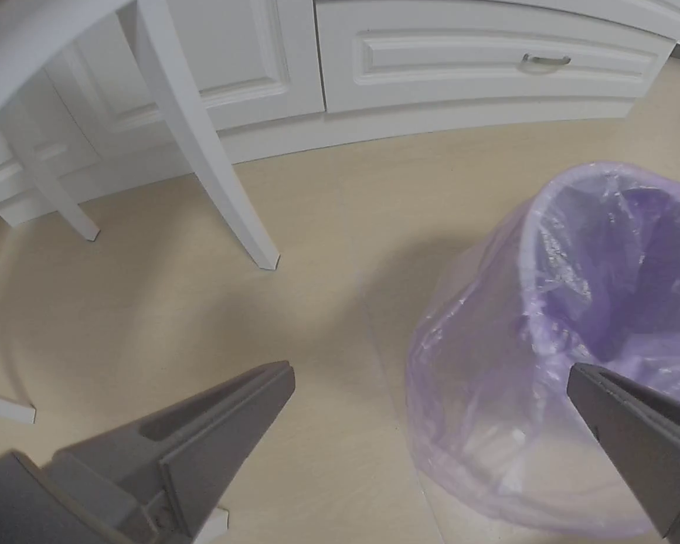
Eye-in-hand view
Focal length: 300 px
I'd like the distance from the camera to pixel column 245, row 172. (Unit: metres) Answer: 0.532
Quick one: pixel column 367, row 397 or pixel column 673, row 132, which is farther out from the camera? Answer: pixel column 673, row 132
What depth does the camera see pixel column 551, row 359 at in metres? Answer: 0.126
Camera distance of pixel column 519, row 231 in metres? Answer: 0.159
